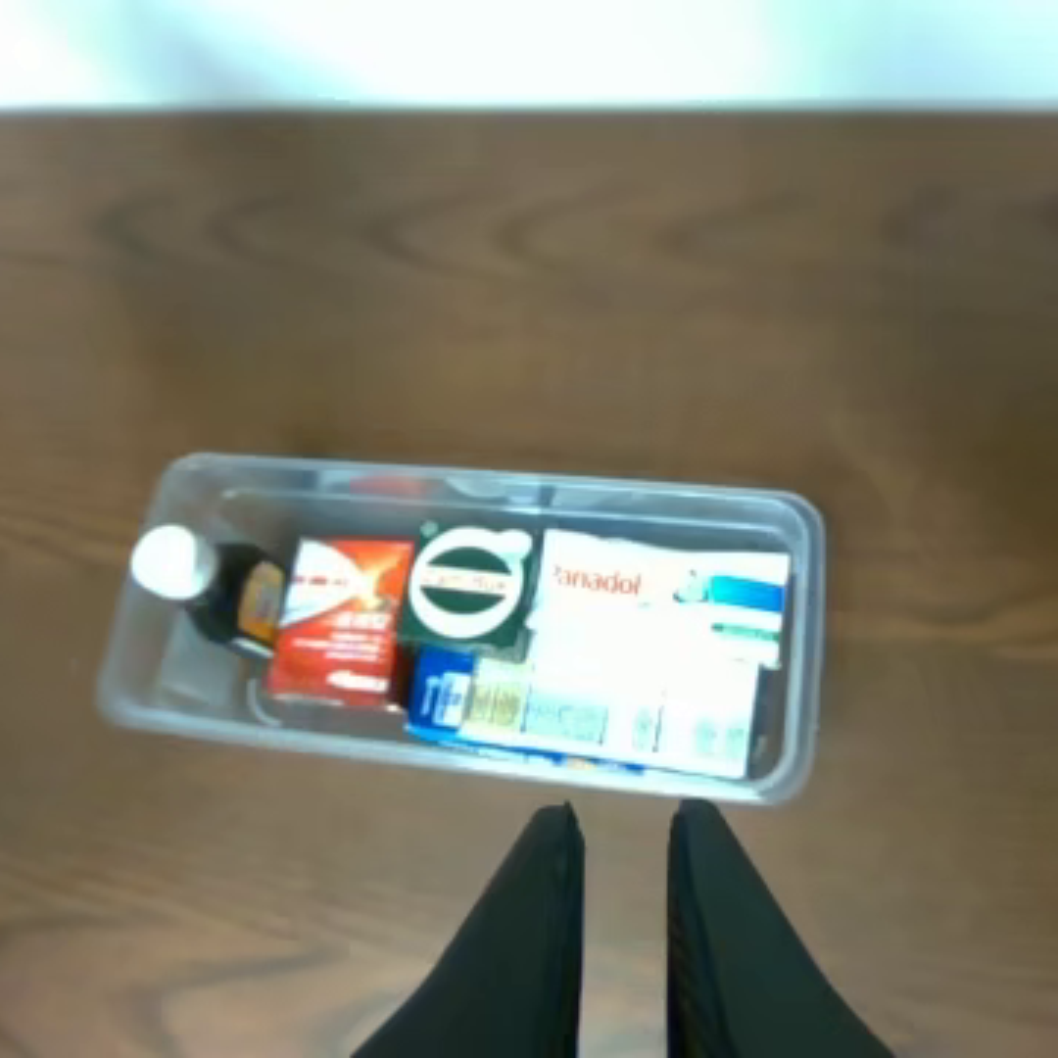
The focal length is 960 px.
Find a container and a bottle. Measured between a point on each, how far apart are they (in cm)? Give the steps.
Container: at (177, 686), depth ≈ 47.8 cm
Bottle: at (224, 577), depth ≈ 46.1 cm
Offset in the image plane ≈ 6.4 cm
Depth offset = 47.8 - 46.1 = 1.7 cm
Total distance = √(offset in the image plane² + depth offset²) = √(6.4² + 1.7²) = 6.6 cm
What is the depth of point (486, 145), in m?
0.638
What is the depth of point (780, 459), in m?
0.530
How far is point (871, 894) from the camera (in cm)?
44.7
